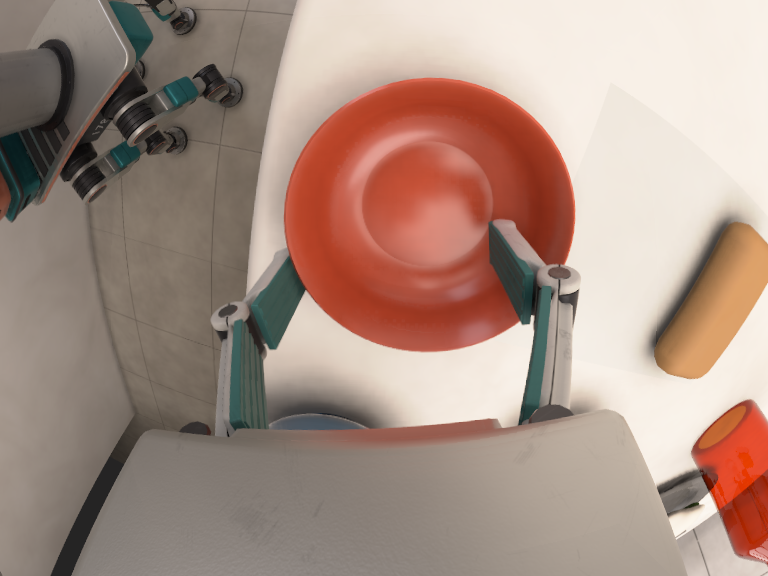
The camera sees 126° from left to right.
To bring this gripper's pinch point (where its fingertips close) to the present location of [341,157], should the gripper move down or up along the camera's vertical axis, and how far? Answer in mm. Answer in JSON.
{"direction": "up", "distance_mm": 56}

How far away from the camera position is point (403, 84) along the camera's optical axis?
124 millimetres

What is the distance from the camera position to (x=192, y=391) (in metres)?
1.62

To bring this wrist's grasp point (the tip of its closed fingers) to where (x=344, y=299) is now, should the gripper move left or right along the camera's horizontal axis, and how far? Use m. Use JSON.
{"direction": "left", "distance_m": 0.027}

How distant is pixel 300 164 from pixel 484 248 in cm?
11.9

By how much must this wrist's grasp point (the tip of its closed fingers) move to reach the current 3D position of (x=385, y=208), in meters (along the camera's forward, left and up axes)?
(0.026, 0.004, 0.034)

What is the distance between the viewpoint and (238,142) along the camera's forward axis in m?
0.98

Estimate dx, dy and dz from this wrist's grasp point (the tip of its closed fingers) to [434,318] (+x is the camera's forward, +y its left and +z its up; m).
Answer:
(0.035, -0.026, -0.030)

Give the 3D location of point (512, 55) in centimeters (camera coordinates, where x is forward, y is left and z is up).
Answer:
(15.3, -7.1, 12.8)

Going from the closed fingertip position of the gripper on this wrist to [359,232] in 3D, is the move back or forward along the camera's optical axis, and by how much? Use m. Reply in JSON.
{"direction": "forward", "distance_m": 0.032}

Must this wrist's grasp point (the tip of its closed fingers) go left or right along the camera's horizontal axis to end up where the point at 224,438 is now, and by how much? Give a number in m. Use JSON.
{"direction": "left", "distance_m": 0.035}

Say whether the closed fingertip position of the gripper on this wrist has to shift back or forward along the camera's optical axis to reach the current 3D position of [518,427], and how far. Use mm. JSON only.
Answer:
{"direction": "back", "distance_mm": 122}

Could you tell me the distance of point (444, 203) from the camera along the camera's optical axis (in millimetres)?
194

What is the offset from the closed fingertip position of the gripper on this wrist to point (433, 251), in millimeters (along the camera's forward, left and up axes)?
(38, -25, 11)

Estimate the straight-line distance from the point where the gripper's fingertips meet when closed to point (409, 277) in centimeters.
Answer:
4.5

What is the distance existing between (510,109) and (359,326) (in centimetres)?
13.5

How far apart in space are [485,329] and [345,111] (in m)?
0.14

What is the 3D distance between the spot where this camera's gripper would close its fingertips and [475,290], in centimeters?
6.4

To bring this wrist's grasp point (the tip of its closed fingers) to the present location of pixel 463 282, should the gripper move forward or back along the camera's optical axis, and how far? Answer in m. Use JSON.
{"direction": "forward", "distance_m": 0.040}

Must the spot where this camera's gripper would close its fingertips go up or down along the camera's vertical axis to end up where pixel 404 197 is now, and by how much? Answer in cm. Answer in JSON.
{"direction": "up", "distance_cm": 4.0}
